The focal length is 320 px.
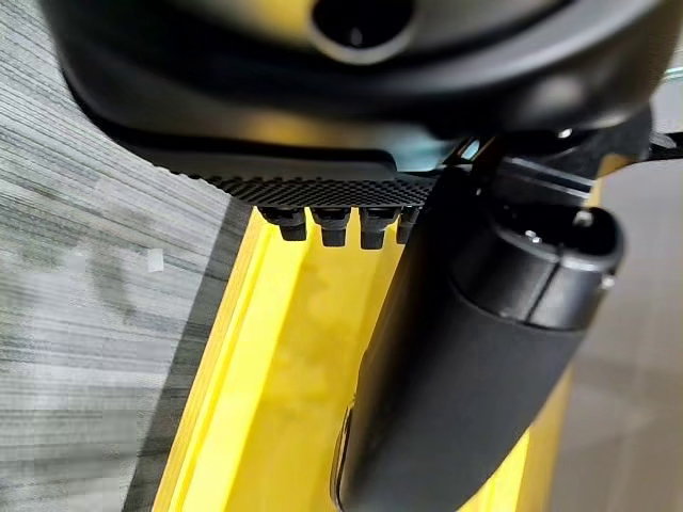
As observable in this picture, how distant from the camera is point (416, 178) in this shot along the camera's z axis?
0.243ft

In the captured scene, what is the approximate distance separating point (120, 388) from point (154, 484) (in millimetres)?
222

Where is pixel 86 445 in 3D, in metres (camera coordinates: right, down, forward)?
(-0.455, 0.293, 0.543)

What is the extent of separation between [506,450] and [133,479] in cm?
78.3

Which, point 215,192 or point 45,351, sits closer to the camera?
point 45,351

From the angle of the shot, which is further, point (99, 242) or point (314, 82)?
point (99, 242)

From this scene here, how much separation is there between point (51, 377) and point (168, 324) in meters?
0.18

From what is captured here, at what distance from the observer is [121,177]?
1.755ft

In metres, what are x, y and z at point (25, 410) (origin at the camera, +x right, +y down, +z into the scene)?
(-0.496, 0.207, 0.476)

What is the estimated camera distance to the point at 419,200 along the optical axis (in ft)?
0.33

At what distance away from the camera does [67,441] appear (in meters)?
0.52

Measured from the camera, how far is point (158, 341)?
612 millimetres

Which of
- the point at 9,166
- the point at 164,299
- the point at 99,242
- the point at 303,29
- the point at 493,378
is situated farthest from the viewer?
the point at 164,299

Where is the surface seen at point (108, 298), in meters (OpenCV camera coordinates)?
(-0.416, 0.045, 0.543)

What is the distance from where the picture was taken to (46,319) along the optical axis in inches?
19.14

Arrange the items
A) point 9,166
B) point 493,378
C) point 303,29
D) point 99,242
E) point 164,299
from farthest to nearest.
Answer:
point 164,299 > point 99,242 > point 9,166 > point 493,378 > point 303,29

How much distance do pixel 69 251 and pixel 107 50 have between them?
612 millimetres

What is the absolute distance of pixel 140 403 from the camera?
0.60 m

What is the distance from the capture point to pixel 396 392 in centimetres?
6.7

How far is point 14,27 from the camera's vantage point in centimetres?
41.4

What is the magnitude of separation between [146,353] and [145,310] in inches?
3.18

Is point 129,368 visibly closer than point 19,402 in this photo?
No

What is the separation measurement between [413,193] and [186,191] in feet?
2.09
